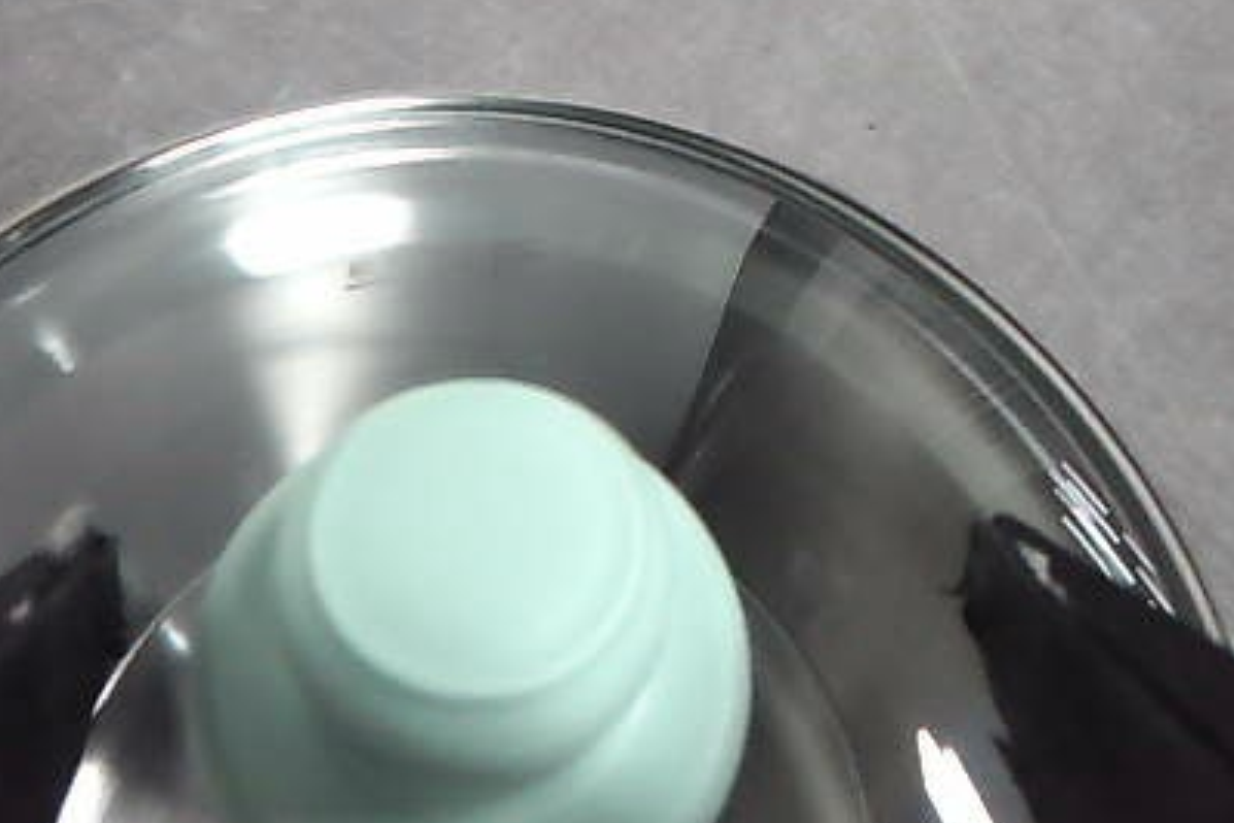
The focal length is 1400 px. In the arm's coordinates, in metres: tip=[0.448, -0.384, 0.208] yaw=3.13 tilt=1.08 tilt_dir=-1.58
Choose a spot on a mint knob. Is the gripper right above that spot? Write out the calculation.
Mint knob: at (477, 663)
Going straight down, the gripper lands at: (557, 567)
Error right in the picture ≈ -0.006 m
Error up in the picture ≈ -0.014 m
Picture right, in the arm's axes = (cos(yaw), sin(yaw)) = (cos(3.13), sin(3.13)) = (-1.000, 0.012)
Picture up, in the arm's axes = (-sin(yaw), cos(yaw)) = (-0.012, -1.000)
Move = error right * picture right + error up * picture up = -0.006 * (-1.000, 0.012) + (-0.014) * (-0.012, -1.000) = (0.006, 0.014) m
Goal = tip + move = (0.448, -0.384) + (0.006, 0.014) = (0.454, -0.370) m
Length of the move = sqrt(0.006^2 + 0.014^2) = 0.015 m
Lined up (within 0.02 m)? 0.015 < 0.02, so yes
